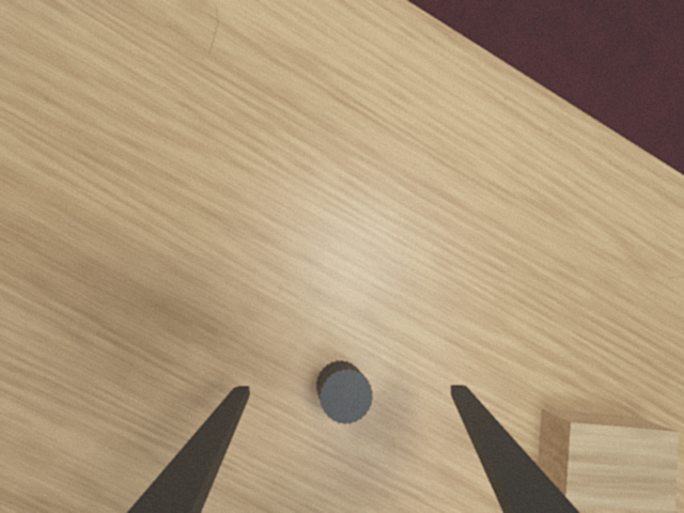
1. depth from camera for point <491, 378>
19.2 cm
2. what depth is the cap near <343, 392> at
16.2 cm
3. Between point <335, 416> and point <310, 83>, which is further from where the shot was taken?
Point <310, 83>
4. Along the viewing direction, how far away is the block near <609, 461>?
17.6 cm
